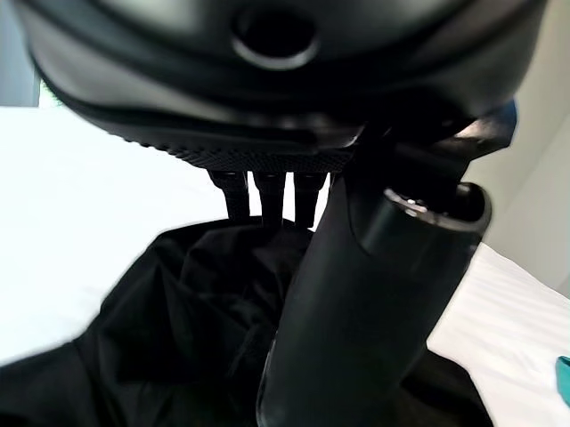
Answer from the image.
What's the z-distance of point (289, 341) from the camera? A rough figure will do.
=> ~8cm
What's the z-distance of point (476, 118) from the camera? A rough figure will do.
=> ~6cm
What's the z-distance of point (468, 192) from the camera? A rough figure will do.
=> ~7cm
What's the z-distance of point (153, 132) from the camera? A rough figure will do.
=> ~7cm
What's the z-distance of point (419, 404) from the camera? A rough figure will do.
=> ~15cm
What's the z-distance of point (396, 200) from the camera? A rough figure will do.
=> ~6cm
